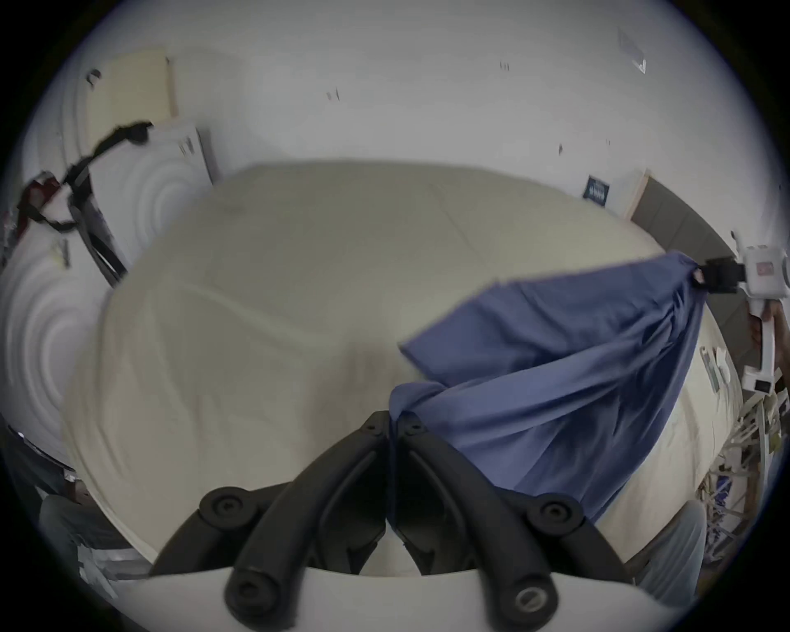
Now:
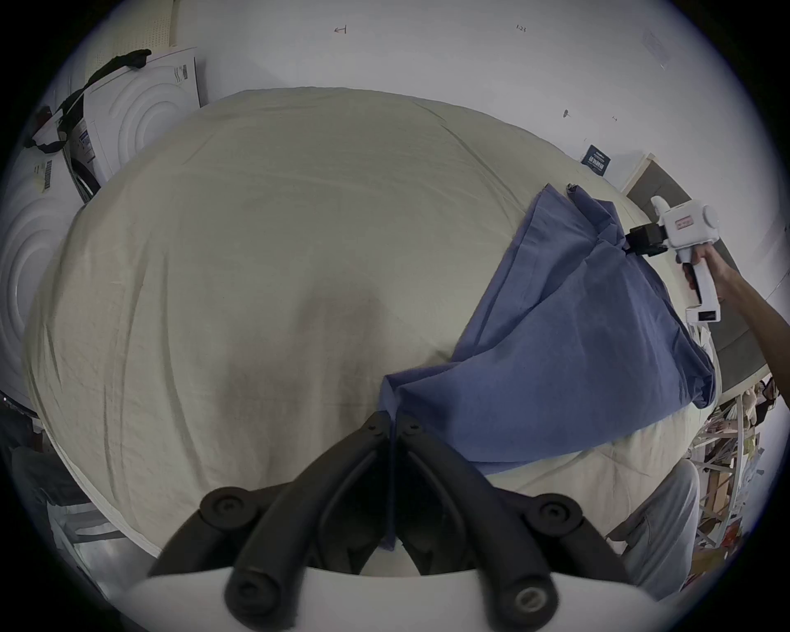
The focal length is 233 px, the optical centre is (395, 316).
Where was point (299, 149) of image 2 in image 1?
[316, 284]
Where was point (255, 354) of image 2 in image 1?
hidden
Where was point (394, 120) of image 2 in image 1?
[400, 221]
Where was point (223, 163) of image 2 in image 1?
[247, 297]
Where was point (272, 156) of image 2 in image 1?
[293, 295]
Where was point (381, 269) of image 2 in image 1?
hidden
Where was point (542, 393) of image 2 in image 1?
hidden
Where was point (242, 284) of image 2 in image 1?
[300, 451]
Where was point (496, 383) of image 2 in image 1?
hidden
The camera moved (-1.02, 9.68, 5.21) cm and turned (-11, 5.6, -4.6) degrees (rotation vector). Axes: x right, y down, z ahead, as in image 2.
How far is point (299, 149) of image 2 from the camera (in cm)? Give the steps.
Same point in image 1: (316, 284)
Lens distortion: too large to triangulate
Depth ≈ 22.1 cm
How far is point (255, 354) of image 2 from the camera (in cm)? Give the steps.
Same point in image 1: hidden, so can't triangulate
Depth ≈ 11.2 cm
